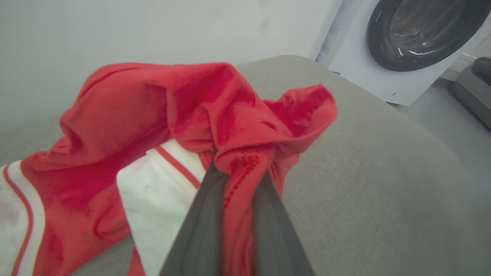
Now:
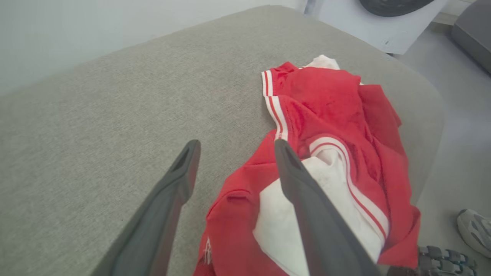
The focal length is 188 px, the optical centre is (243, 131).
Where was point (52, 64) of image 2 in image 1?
[76, 87]
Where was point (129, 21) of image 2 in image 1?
[160, 55]
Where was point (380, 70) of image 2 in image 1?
[411, 140]
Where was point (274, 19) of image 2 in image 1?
[303, 72]
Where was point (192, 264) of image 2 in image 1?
out of view
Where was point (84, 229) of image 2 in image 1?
out of view
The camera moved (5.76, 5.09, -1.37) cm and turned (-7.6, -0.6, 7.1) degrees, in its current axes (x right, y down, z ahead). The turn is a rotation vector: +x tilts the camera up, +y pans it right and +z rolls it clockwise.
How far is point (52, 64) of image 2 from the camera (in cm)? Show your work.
Same point in image 1: (76, 87)
Lens distortion: too large to triangulate
Estimated depth: about 41.5 cm
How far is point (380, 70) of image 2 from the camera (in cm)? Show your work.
Same point in image 1: (411, 140)
Lens distortion: too large to triangulate
Estimated depth: about 35.8 cm
